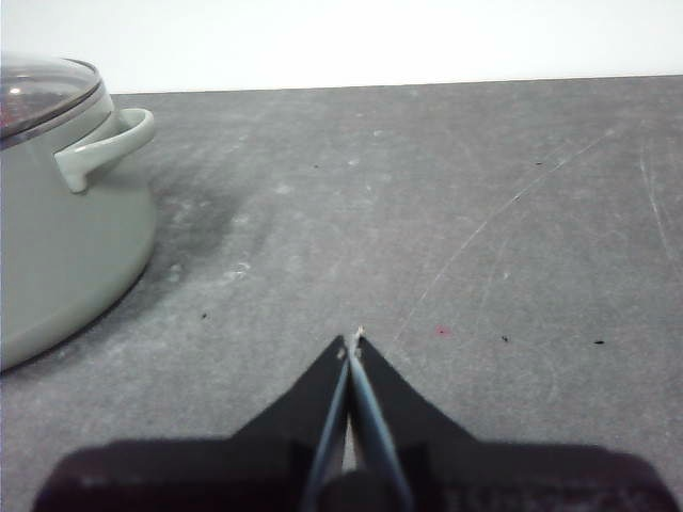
- Ranking pixel (268, 384) and pixel (509, 124) by distance from the camera, which comes out farther?
[1] pixel (509, 124)
[2] pixel (268, 384)
- 1
- I need to know: is pixel (486, 140) nearer the camera than pixel (196, 427) is?
[1] No
[2] Yes
- 1
- Next, the distance between pixel (509, 124) and pixel (475, 28).
[1] 115.5 cm
[2] 20.1 cm
[3] 64.5 cm
[4] 36.0 cm
- 2
- Compute the depth of pixel (498, 120) in camera coordinates.
[1] 34.9 cm
[2] 57.9 cm
- 2
- Given pixel (73, 348) and pixel (475, 28), return the one farther from the camera.
[1] pixel (73, 348)
[2] pixel (475, 28)
- 2
- Distance of pixel (196, 427) relative to pixel (268, 384)?
[1] 4.3 cm
[2] 2.2 cm
- 1
